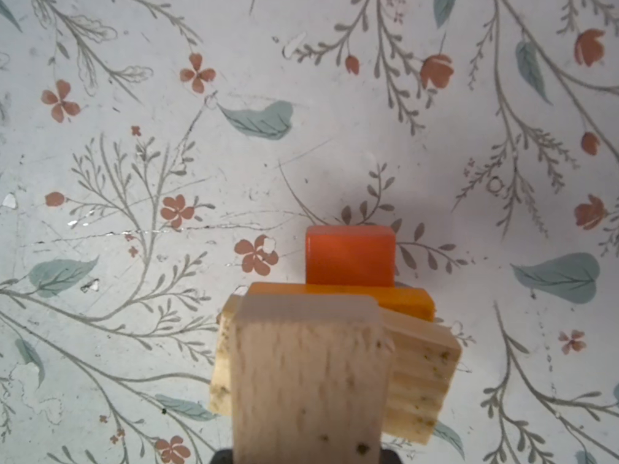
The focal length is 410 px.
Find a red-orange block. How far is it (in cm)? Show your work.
Pixel: (349, 253)
Edges: (305, 254), (395, 256)
Span in pixels = √((395 - 305)² + (256 - 254)²) = 90 px
Actual span ≈ 2.9 cm
Depth = focal length · actual span / span in pixels = 410 · 2.9 / 90 = 13.2 cm
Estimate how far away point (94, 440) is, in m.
0.190
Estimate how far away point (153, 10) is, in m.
0.151
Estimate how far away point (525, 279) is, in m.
0.164
